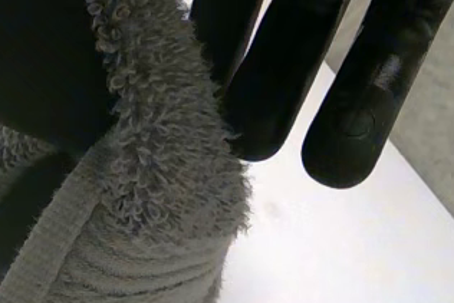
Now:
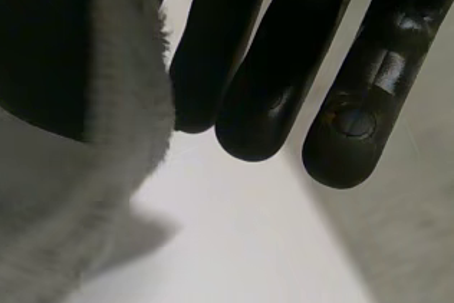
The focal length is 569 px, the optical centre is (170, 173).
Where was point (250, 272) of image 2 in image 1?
out of view
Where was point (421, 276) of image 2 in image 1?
out of view
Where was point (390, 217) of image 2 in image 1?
out of view
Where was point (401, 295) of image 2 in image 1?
out of view
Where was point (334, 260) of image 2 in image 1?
out of view
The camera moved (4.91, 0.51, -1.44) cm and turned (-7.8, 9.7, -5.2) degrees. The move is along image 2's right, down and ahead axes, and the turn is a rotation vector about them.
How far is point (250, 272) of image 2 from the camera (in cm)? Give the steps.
In image 1: out of view, so can't triangulate
Depth: about 48.5 cm
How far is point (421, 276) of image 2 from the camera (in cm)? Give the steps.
In image 1: out of view, so can't triangulate
Depth: about 67.2 cm
